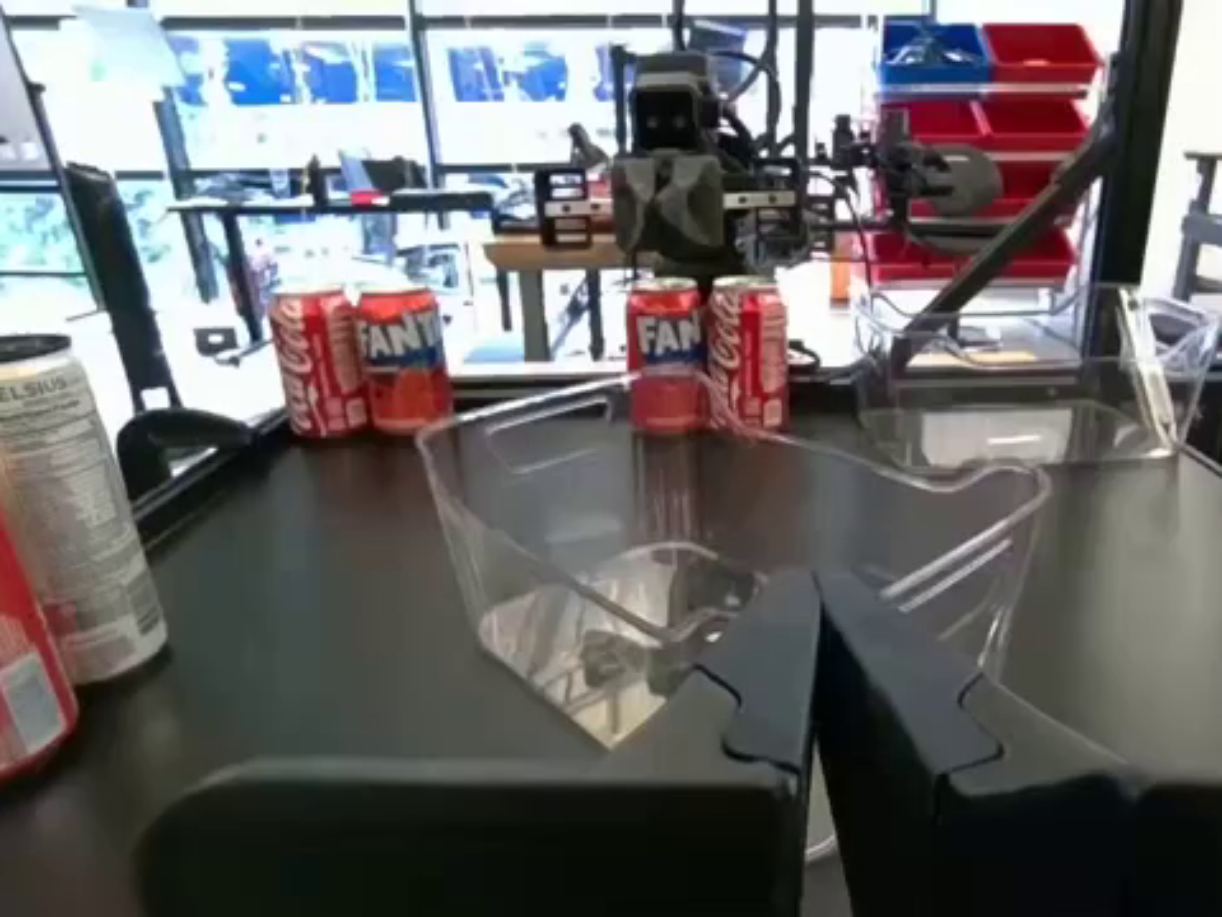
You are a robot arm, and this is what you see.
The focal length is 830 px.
Should the operator aim the camera further left or right to push the Coke can at (x=311, y=314) out of the frame sooner?
right
If a pan meant to centre the Coke can at (x=311, y=314) went the wrong way, which edge of the view would the Coke can at (x=311, y=314) drift toward, right or left?
left
If the photo were mistakenly rotated 180 degrees and then flipped top-to-bottom, which side of centre would the red can at (x=403, y=332) be on, left or right?
right
